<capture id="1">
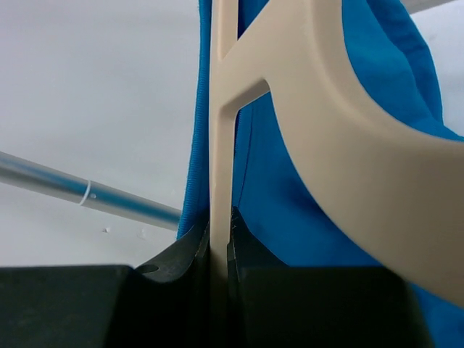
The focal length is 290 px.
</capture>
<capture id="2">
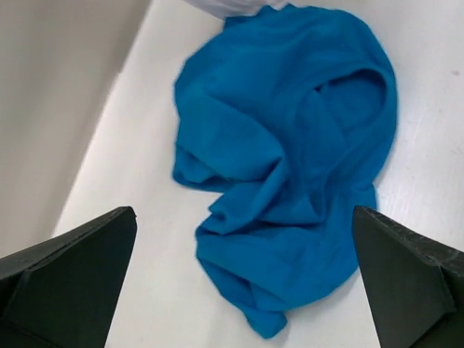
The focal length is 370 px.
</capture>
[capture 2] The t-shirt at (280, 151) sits 36 centimetres from the camera.
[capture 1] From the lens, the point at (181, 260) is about 8 centimetres away.
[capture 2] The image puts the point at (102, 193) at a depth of 62 centimetres.
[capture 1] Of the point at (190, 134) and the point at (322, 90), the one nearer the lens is the point at (322, 90).
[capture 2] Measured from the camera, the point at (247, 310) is 37 centimetres away.
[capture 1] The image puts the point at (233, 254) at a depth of 9 centimetres.
